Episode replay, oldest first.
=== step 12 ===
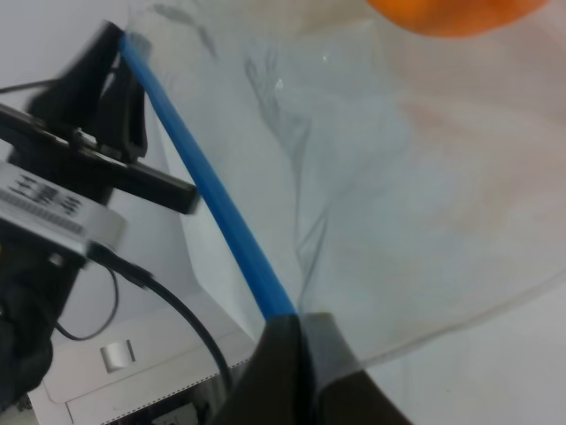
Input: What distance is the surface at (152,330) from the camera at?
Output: 4.1 ft from the camera.
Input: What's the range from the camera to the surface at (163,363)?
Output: Somewhere near 4.3 ft.
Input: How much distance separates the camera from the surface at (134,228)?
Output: Looks like 2.6 ft.
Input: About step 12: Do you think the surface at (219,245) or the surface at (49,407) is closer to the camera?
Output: The closer one is the surface at (219,245).
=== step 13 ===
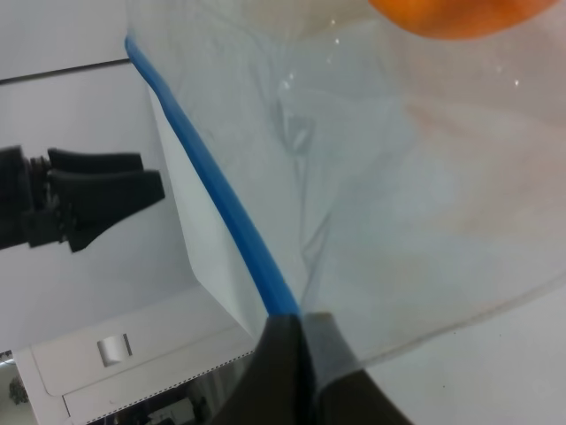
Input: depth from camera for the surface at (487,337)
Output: The surface at (487,337) sits about 0.7 ft away.
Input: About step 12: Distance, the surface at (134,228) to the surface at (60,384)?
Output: They're about 2.1 ft apart.
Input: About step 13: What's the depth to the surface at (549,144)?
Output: That's 0.6 ft.
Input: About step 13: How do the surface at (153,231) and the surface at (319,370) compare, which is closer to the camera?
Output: Pretty sure it's the surface at (319,370).
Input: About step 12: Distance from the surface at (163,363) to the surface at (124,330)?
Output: I get 0.5 ft.
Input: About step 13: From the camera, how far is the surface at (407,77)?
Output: About 0.7 ft.
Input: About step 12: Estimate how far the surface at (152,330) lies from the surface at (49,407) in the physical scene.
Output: Approximately 0.9 ft.
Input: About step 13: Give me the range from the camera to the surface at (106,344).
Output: Estimated at 4.1 ft.
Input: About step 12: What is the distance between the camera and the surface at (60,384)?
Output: It's 4.0 ft away.
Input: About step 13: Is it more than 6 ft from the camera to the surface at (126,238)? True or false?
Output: False
